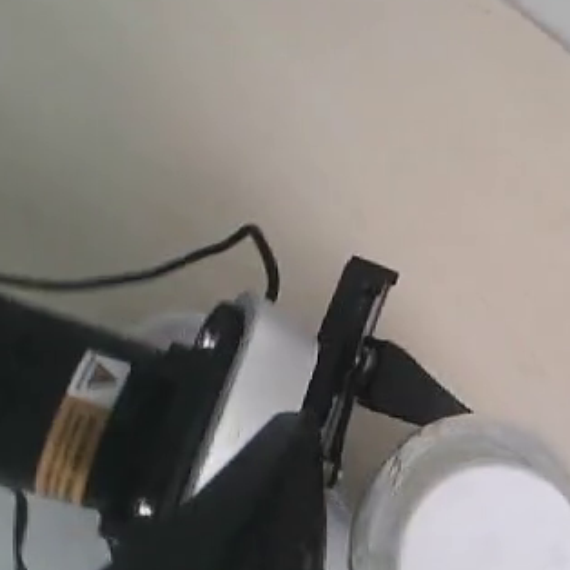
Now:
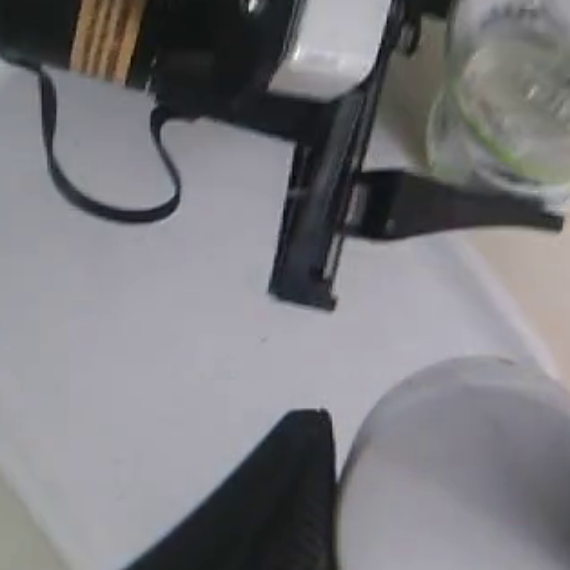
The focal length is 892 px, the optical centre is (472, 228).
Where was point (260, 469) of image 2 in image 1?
on the gripper
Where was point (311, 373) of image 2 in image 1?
out of view
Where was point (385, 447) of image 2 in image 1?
moved
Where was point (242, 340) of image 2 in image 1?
out of view
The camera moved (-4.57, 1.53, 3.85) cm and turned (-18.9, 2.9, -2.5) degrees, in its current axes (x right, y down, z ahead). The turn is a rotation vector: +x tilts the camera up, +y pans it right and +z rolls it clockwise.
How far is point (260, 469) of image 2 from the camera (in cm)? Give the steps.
Same point in image 1: it moves with the camera, so can't triangulate
Depth ≈ 9.7 cm
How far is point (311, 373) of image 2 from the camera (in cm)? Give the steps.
Same point in image 1: out of view, so can't triangulate
Depth ≈ 35.5 cm
